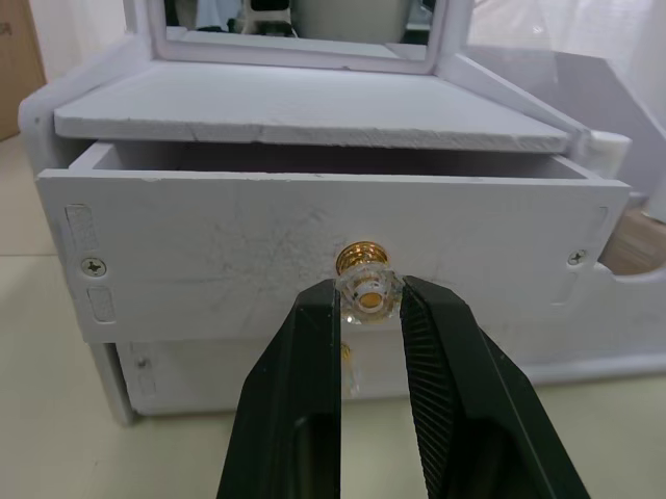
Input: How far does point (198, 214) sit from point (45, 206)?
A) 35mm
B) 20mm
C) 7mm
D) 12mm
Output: A
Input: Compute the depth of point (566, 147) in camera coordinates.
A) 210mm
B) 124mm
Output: B
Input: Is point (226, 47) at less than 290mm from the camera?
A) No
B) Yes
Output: B
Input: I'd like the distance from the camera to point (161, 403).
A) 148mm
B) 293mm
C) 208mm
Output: A
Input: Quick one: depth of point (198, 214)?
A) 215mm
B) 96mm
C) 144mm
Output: B
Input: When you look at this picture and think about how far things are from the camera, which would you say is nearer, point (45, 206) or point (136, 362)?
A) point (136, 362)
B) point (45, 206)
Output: B
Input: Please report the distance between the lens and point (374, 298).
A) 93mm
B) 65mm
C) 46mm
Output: A
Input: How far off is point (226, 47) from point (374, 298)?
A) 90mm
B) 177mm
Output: B
